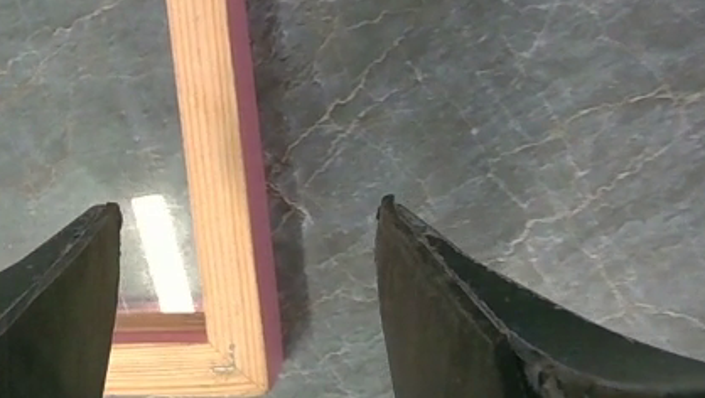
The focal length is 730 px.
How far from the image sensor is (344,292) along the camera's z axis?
0.669 ft

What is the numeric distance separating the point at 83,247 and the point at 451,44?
11.3cm

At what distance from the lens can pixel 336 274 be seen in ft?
0.667

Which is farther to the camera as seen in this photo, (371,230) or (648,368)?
(371,230)

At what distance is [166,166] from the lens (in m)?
0.202

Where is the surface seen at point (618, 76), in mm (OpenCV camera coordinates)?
(64, -30, 187)

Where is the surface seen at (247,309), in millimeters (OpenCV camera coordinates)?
(-27, 28, 187)

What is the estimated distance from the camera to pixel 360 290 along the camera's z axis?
20.4cm

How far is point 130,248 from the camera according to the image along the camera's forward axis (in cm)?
20.7

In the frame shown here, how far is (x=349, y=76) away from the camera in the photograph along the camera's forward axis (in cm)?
19.2

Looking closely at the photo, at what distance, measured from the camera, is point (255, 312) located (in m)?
0.187

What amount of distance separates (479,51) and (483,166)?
0.029 m

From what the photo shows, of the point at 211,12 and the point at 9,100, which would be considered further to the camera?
the point at 9,100

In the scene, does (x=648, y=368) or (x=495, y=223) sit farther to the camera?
(x=495, y=223)

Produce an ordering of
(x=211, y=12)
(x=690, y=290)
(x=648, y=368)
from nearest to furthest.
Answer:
1. (x=648, y=368)
2. (x=211, y=12)
3. (x=690, y=290)

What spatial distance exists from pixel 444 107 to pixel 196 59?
0.213 ft

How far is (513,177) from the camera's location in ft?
0.636

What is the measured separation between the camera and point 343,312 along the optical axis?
0.673ft

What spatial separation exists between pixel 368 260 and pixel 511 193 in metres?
0.041

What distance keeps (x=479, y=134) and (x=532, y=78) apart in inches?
0.74

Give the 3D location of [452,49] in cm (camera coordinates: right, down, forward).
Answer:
(2.5, -3.8, 18.9)

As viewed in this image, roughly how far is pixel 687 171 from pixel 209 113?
118 millimetres

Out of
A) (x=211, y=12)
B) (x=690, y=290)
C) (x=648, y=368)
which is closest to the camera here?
(x=648, y=368)
